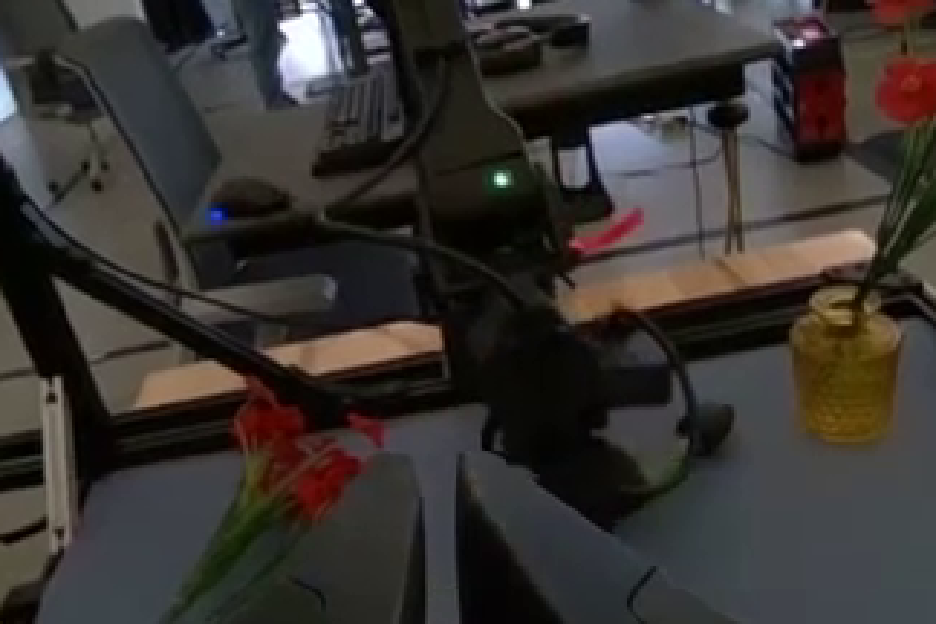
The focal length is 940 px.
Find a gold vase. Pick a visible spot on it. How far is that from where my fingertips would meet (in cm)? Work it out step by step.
Where the fingertips would meet: pixel (443, 488), depth ≈ 10.9 cm
Gold vase: pixel (847, 339), depth ≈ 64.7 cm
Ahead = object depth − fingertip depth = 64.7 − 10.9 = 53.8 cm
Right of the fingertips ≈ 33.3 cm
Down from the fingertips ≈ -1.1 cm
Straight-line distance = √(ahead² + right² + down²) = √(53.8² + 33.3² + (-1.1)²) = 63.3 cm
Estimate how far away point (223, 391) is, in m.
0.929
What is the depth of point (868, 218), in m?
2.816
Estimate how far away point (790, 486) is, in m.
0.648
